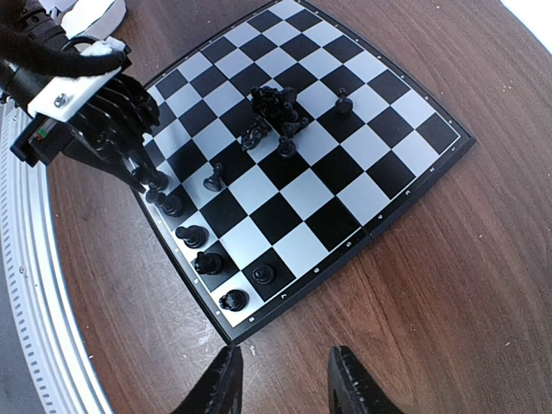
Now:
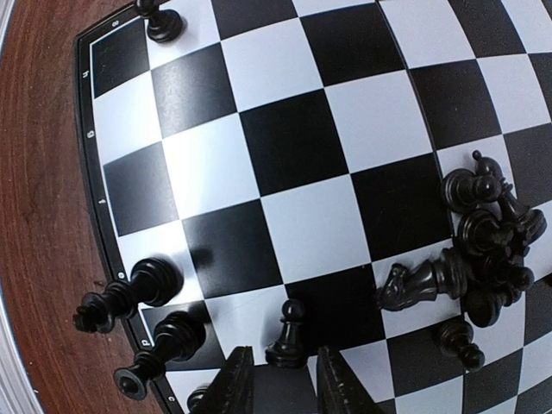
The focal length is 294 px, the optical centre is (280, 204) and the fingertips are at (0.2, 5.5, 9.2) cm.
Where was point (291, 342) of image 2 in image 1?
[214, 177]
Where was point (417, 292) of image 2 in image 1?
[255, 137]
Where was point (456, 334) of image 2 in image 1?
[282, 144]
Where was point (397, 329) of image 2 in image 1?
[259, 157]
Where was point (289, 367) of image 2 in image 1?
[212, 187]
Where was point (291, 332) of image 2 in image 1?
[214, 174]
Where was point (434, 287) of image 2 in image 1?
[260, 132]
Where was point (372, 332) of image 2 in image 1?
[249, 162]
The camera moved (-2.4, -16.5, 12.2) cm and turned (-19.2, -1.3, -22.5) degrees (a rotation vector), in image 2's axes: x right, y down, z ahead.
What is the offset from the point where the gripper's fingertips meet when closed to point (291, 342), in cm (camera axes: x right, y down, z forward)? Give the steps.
Same point in image 1: (214, 177)
Lens distortion: noticeable, but triangulation still works here
With the camera's turn undone = (214, 177) rotated by (19.2, 1.3, 22.5) degrees = (252, 48)
Shift in y = 48 - 342 = -294 px
Pixels from centre = 48 - 204 = -156 px
Depth = (focal length × move down - pixels from centre × move ahead) / shift = (294 × (-16.5) - (-156) × 12.2) / (-294) = (-4851 - (-1903.2)) / (-294) = -2947.8 / (-294) = 10.0 cm
Right of the camera ≈ 0.4 cm
Down from the camera ≈ 5.1 cm
From the fingertips = (right, down, depth) - fingertips = (0.4, 5.1, 10.0) - (0.2, 5.5, 9.2) = (0.2, -0.4, 0.8) cm
Is that point where the fingertips would close? maybe
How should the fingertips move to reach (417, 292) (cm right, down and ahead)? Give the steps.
Same point in image 1: (255, 137)
Lens distortion: noticeable, but triangulation still works here
With the camera's turn undone = (255, 137) rotated by (19.2, 1.3, 22.5) degrees = (311, 19)
Shift in y = 19 - 292 = -273 px
Pixels from centre = 19 - 204 = -185 px
Depth = (focal length × move down - pixels from centre × move ahead) / shift = (294 × (-16.5) - (-185) × 12.2) / (-273) = (-4851 - (-2257)) / (-273) = -2594 / (-273) = 9.5 cm
Right of the camera ≈ 5.0 cm
Down from the camera ≈ 3.2 cm
From the fingertips = (right, down, depth) - fingertips = (5.0, 3.2, 9.5) - (0.2, 5.5, 9.2) = (4.8, -2.3, 0.3) cm
Is that point where the fingertips would close? no
